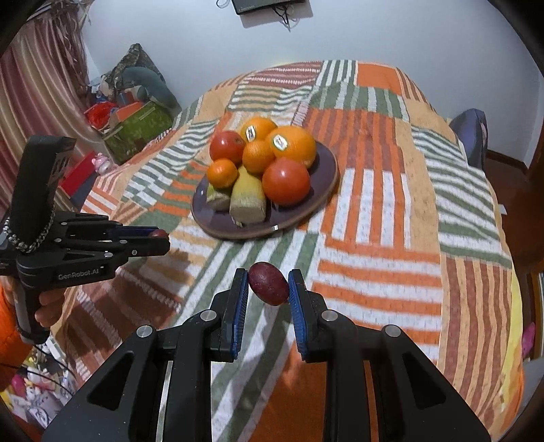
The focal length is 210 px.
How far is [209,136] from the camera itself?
428 millimetres

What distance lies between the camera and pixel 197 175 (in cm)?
33.0

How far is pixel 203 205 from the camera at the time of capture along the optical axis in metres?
0.268

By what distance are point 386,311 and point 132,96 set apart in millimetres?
1804

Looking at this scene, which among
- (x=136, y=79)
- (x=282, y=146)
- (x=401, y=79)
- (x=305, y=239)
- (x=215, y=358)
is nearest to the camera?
(x=215, y=358)

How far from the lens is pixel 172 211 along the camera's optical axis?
0.944 feet

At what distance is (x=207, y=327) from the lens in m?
0.071

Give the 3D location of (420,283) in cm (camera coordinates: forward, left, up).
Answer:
(13.7, -12.9, -4.9)

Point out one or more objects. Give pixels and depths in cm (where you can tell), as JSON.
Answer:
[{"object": "striped curtain", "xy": [34, 102]}, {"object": "dark purple plate", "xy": [217, 217], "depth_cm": 25.0}]

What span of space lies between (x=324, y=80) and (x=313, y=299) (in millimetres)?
524

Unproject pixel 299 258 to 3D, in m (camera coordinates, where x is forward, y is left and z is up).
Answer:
(0.182, -0.029, -0.029)

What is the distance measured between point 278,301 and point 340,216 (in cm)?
12.5

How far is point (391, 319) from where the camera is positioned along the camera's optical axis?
127mm

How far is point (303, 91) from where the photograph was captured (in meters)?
0.409

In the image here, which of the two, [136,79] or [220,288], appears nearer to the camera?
[220,288]

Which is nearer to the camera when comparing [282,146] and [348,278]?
[348,278]

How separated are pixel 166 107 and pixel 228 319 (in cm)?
176.9

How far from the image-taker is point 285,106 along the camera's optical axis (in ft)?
1.356
